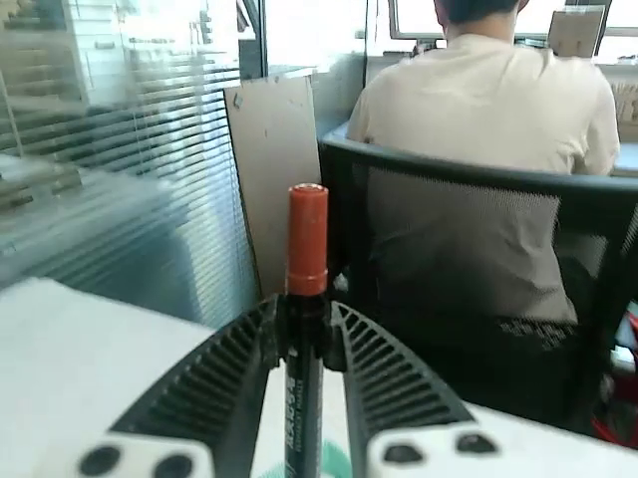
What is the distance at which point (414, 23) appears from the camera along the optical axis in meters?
2.00

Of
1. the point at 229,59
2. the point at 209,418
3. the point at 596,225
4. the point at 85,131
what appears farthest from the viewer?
the point at 229,59

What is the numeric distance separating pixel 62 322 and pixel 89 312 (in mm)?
36

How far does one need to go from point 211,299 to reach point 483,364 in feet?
2.44

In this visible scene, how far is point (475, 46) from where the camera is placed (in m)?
0.73

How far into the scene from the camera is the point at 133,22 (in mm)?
888

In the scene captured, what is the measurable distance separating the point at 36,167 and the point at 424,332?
728mm

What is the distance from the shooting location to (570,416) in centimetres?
71.5

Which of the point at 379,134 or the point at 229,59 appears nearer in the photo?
the point at 379,134

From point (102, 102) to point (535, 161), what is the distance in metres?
0.78

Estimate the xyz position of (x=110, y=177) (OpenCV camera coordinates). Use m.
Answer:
(-0.436, -0.123, 0.902)

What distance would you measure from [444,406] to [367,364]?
0.065 ft

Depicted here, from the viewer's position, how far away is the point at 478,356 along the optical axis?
2.487 feet

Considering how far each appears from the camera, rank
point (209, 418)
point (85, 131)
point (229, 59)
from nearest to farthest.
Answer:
1. point (209, 418)
2. point (85, 131)
3. point (229, 59)

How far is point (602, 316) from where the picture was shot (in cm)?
65.3

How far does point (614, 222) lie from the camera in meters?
0.59

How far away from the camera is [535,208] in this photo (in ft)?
2.08

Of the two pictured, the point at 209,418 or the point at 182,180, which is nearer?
the point at 209,418

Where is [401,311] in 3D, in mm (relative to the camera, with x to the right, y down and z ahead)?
(133, 131, 817)

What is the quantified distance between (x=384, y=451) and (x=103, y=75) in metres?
0.96

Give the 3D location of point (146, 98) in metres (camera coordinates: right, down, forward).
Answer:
(-0.385, -0.299, 0.953)

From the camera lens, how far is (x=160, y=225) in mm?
1034

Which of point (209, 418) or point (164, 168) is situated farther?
point (164, 168)
